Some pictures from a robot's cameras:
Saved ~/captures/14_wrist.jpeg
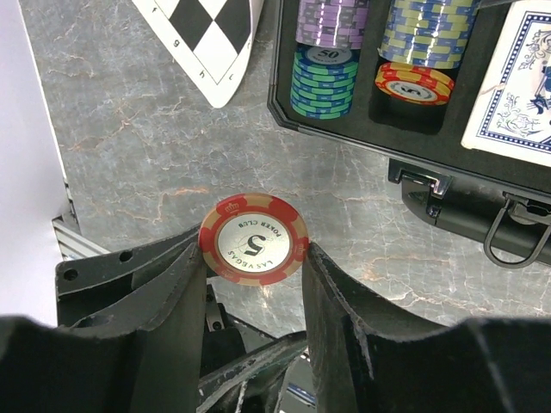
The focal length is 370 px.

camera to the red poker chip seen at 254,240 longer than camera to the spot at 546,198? no
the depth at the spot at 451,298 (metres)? About 0.294 m.
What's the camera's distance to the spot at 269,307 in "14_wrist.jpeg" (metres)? The depth is 0.417 m.
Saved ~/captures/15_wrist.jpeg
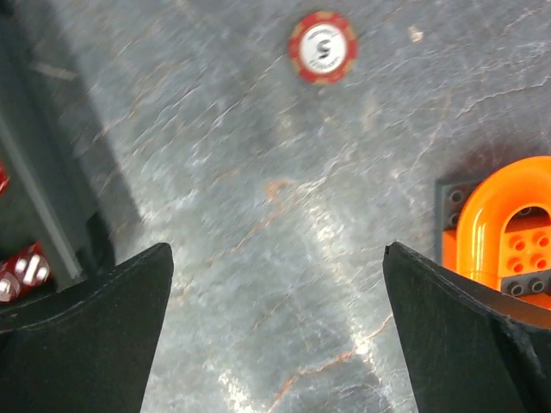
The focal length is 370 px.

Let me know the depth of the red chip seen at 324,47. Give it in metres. Around 0.215 m.
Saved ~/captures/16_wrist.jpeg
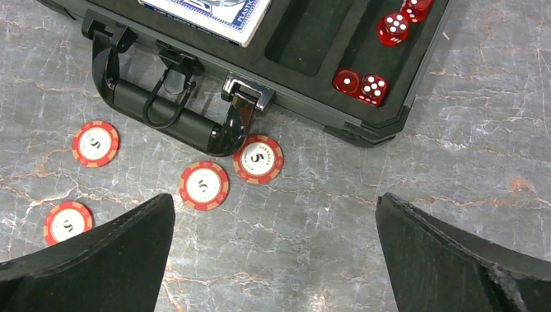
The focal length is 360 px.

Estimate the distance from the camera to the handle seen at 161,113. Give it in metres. Depth: 0.276 m.
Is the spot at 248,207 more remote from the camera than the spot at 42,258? yes
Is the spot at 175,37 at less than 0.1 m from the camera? no
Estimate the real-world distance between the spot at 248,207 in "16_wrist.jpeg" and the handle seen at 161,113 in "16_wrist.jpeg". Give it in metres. Around 0.099 m.
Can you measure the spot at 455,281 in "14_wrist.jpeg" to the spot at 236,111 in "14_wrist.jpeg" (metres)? That's roughly 0.228 m.
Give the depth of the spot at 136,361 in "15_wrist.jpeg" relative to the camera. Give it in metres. 0.112 m from the camera.
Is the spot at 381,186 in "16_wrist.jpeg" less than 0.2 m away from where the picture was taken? no
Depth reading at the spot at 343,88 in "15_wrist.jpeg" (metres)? Maybe 0.225 m.
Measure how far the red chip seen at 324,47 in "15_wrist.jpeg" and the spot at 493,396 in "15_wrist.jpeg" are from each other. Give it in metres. Close to 0.193 m.
